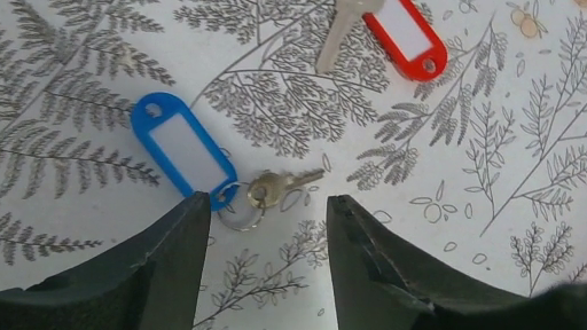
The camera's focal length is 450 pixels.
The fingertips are 0.8 in off the table.
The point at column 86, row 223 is 0.0 in above the table.
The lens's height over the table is 6.5 in.
